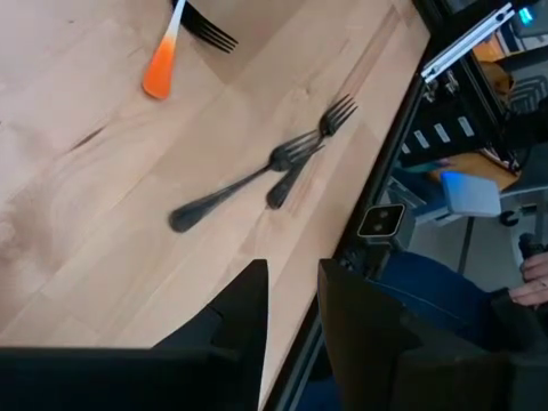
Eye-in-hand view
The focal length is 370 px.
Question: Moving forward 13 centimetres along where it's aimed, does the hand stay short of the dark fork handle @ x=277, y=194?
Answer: yep

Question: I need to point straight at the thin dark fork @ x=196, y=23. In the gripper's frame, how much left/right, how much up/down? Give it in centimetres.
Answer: 6.2 centimetres to the left / 9.7 centimetres up

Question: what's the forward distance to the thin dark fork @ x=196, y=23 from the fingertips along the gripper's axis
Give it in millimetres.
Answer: 250 millimetres

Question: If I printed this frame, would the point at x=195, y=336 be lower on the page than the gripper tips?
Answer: yep

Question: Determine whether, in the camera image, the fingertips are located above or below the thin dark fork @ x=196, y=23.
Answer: below

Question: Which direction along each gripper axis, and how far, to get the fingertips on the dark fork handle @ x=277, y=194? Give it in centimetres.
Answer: 0.8 centimetres to the right / 4.7 centimetres down / 22.7 centimetres forward

